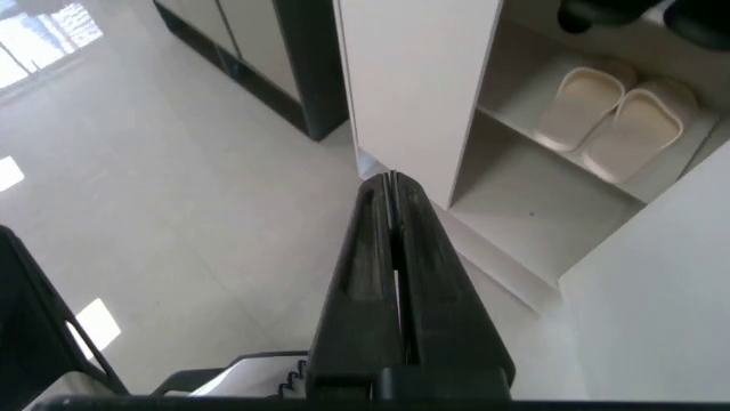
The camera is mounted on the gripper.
[request] Does pixel (703, 23) or pixel (460, 220) sit farther from the camera?
Options: pixel (703, 23) | pixel (460, 220)
[reply] pixel (460, 220)
[request] Could you work out the distance between pixel (703, 23) and pixel (460, 220)?
Options: 123.5 cm | 58.5 cm | 27.7 cm
[reply] 58.5 cm
